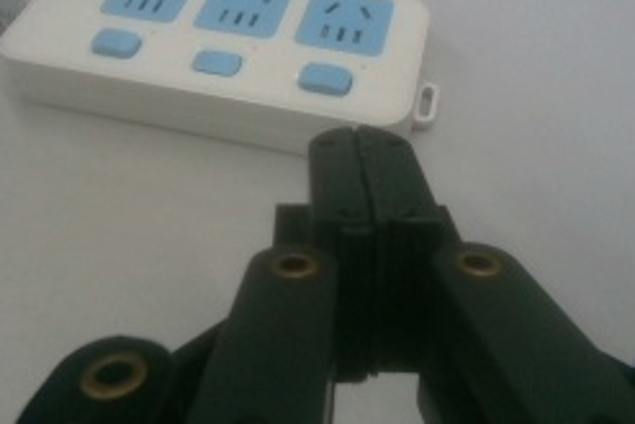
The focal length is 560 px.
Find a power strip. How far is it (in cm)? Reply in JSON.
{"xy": [255, 60], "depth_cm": 21.0}
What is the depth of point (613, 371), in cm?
5.4
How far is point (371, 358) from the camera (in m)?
0.080
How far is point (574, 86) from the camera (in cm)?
23.6
